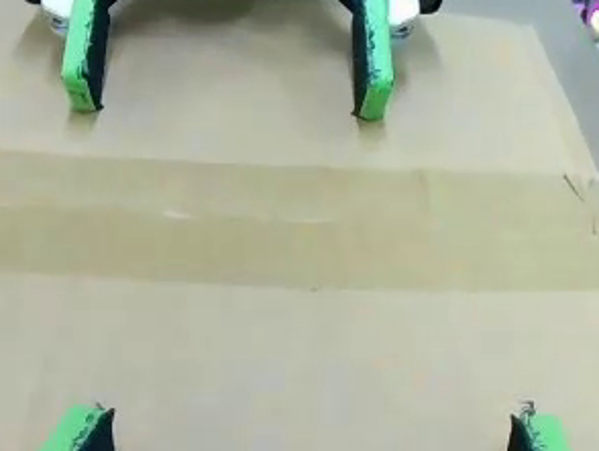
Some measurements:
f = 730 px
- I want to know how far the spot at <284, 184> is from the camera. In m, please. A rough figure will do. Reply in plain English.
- Approximately 0.22 m.
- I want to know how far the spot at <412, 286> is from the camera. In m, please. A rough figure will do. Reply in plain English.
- Approximately 0.19 m.
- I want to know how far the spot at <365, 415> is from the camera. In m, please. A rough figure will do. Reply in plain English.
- Approximately 0.16 m.
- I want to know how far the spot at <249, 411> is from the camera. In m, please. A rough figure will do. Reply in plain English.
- Approximately 0.16 m.
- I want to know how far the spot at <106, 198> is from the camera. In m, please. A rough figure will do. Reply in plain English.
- Approximately 0.21 m.
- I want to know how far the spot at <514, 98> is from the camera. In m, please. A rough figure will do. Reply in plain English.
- Approximately 0.25 m.
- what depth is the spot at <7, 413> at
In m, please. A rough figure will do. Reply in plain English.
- Somewhere near 0.16 m.
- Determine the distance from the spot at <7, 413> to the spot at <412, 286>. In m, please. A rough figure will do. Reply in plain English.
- It's about 0.11 m.
